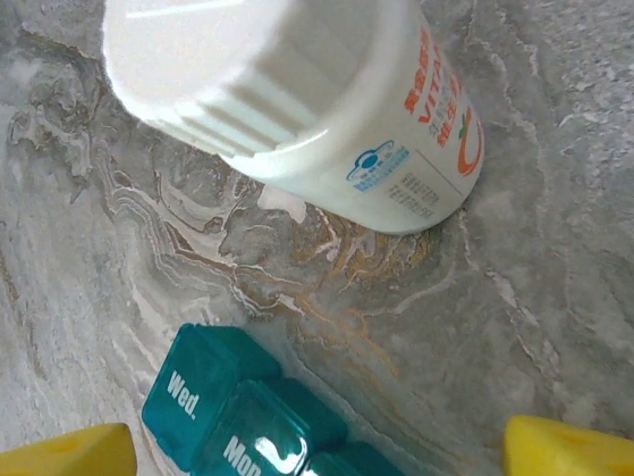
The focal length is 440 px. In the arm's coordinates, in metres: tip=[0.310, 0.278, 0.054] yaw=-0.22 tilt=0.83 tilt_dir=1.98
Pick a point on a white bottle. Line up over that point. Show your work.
White bottle: at (323, 102)
Going straight down, the gripper lands at: (388, 420)
Gap right in the picture ≈ 0.024 m (measured parallel to the ground, though from here the point appears left of the landing spot)
Gap up in the picture ≈ 0.052 m
Picture right, in the arm's axes = (cos(yaw), sin(yaw)) = (cos(-0.22), sin(-0.22)) = (0.976, -0.218)
Picture up, in the arm's axes = (-sin(yaw), cos(yaw)) = (0.218, 0.976)
Move = gap right · picture right + gap up · picture up = 0.024 · (0.976, -0.218) + 0.052 · (0.218, 0.976) = (0.035, 0.046) m
Target = tip + move = (0.310, 0.278) + (0.035, 0.046) = (0.345, 0.324) m
Length of the move = √(0.035² + 0.046²) = 0.058 m
Lined up before the move (within 0.02 m)? 0.058 ≥ 0.02, so no
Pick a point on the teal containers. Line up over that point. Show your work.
Teal containers: at (278, 454)
Going straight down, the gripper lands at: (388, 420)
Gap right in the picture ≈ -0.022 m
Gap up in the picture ≈ -0.007 m
Picture right, in the arm's axes = (cos(yaw), sin(yaw)) = (cos(-0.22), sin(-0.22)) = (0.976, -0.218)
Picture up, in the arm's axes = (-sin(yaw), cos(yaw)) = (0.218, 0.976)
Move = gap right · picture right + gap up · picture up = -0.022 · (0.976, -0.218) + (-0.007) · (0.218, 0.976) = (-0.023, -0.002) m
Target = tip + move = (0.310, 0.278) + (-0.023, -0.002) = (0.287, 0.276) m
Length of the move = √((-0.023)² + (-0.002)²) = 0.023 m
Lined up before the move (within 0.02 m)? 0.023 ≥ 0.02, so no
